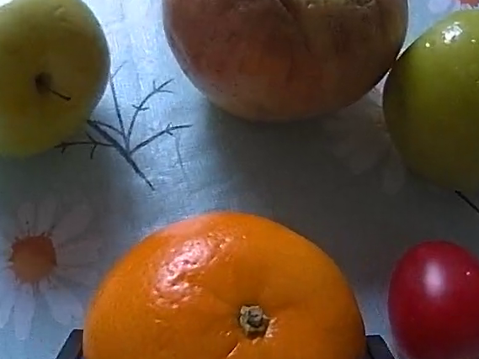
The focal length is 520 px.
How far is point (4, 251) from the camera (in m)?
0.141
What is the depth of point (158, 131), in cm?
16.3
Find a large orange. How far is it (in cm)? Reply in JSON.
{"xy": [225, 329], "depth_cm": 9.0}
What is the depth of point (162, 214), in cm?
14.9
